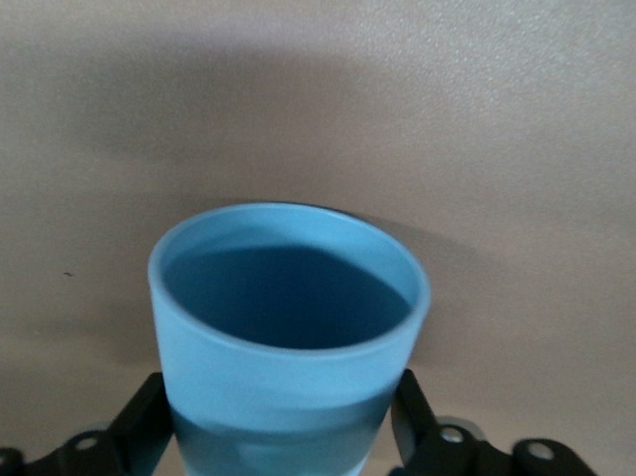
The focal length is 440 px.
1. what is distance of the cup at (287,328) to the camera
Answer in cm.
17.4 centimetres.
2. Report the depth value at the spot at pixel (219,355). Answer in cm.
10.3 centimetres.
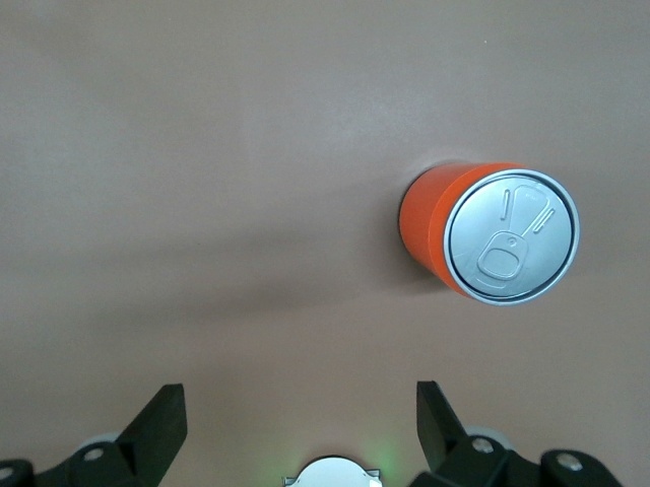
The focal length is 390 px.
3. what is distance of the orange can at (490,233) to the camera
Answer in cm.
46.3 centimetres.
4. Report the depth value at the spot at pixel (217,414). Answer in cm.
72.1 centimetres.
